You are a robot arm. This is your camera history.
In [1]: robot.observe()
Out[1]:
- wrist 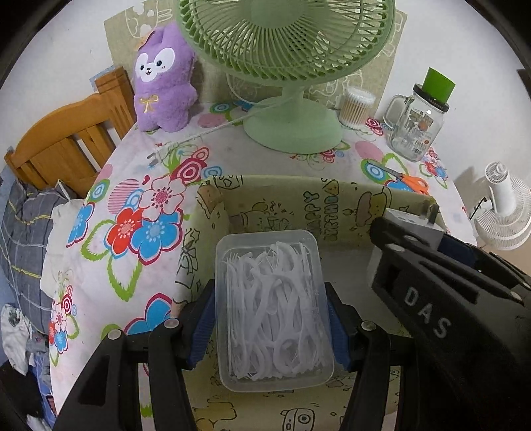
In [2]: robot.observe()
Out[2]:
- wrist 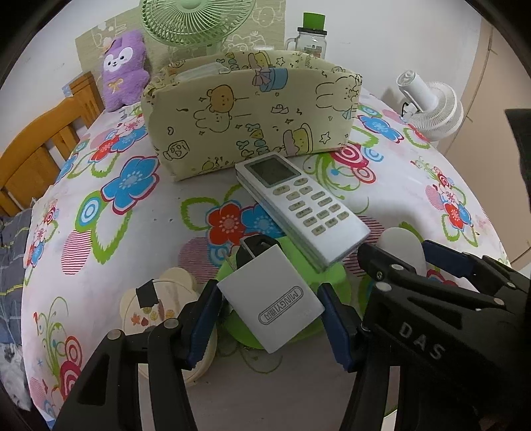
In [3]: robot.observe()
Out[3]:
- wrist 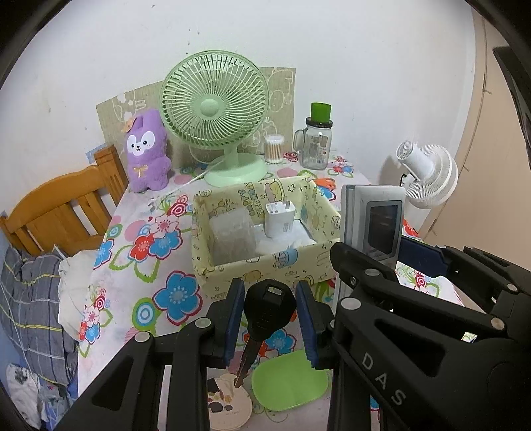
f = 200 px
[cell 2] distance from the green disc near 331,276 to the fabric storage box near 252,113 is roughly 13.9cm
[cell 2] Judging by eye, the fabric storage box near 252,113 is 14.5cm from the camera.
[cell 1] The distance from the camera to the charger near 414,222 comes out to 10.8cm.
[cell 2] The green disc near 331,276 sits 13.5cm from the camera.
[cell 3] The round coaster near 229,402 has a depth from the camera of 17.6cm.
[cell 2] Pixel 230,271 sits 13.6cm from the camera.
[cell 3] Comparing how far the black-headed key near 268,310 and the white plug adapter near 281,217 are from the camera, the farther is the white plug adapter.
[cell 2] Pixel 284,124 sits 16.3cm from the camera.
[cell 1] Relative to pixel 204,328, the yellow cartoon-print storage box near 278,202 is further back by 6.7cm.
